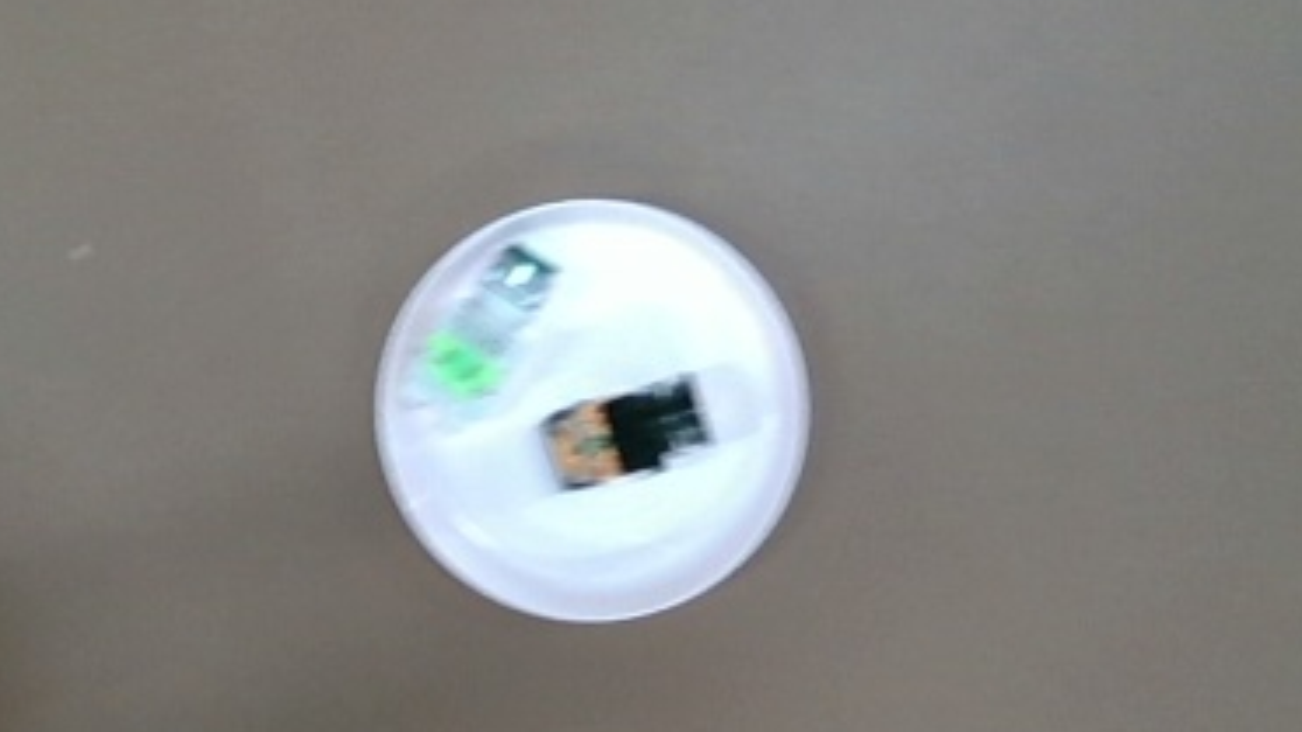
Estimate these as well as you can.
The orange switch — depth?
60.3 centimeters
How about the small pink plate, does it exceed 30 centimeters across?
No
Please report the distance between the lens and the small pink plate.
61.4 centimeters
Find the distance between the orange switch at (624, 429) and the small pink plate at (523, 572).
8.0 centimeters
